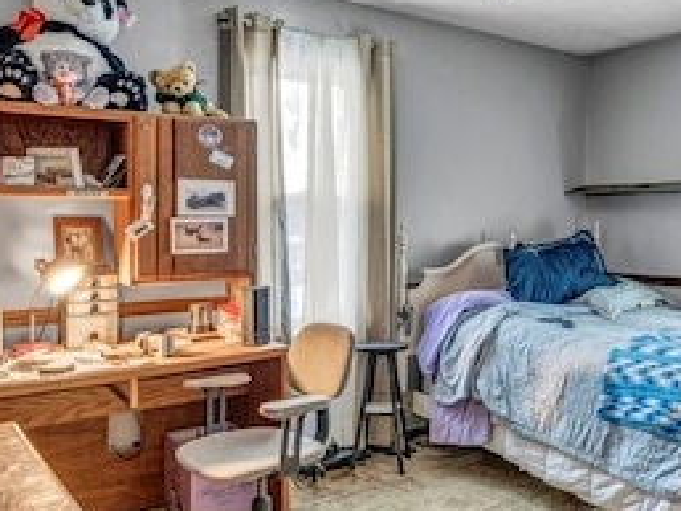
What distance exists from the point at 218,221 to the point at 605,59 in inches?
128

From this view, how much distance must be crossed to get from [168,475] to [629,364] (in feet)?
7.05

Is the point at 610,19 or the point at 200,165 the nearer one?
the point at 200,165

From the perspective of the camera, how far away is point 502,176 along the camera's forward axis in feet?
15.7

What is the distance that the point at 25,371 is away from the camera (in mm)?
2917

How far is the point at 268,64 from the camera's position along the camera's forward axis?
3.86 meters

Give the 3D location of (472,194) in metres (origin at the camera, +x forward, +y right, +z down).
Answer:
(4.66, 0.91, -0.41)

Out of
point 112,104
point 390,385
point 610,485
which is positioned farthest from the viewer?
point 390,385

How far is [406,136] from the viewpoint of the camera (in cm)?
442

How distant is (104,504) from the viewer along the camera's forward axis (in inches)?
137

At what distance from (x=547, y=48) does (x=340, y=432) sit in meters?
3.06

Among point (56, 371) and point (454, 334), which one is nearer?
point (56, 371)

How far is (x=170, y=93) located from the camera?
11.4ft

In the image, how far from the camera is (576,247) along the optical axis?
451cm

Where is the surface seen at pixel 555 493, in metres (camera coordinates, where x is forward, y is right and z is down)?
(3.32, 1.06, 1.18)

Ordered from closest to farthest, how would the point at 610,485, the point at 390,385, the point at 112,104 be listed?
the point at 610,485 < the point at 112,104 < the point at 390,385

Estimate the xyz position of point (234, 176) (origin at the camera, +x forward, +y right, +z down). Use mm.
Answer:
(3499, -442, -373)

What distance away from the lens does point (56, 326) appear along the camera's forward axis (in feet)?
11.3

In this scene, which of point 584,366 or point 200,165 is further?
point 200,165

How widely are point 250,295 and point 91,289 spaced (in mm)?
639

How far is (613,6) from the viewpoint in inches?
153

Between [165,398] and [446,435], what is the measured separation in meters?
1.48

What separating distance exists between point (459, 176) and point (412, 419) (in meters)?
1.61
